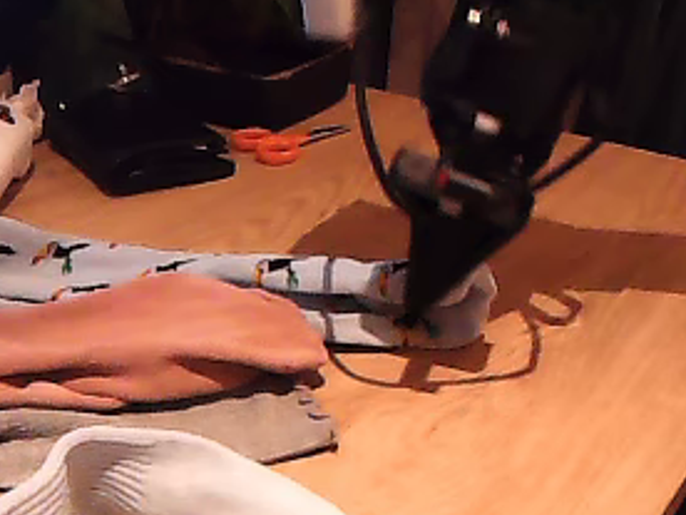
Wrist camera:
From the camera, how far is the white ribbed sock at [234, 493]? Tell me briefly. I'd estimate 35.1 cm.
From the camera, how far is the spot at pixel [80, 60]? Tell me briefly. I'd estimate 77.6 cm.
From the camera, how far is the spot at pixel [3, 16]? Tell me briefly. I'd estimate 75.5 cm.
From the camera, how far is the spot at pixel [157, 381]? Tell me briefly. I'd estimate 46.0 cm.
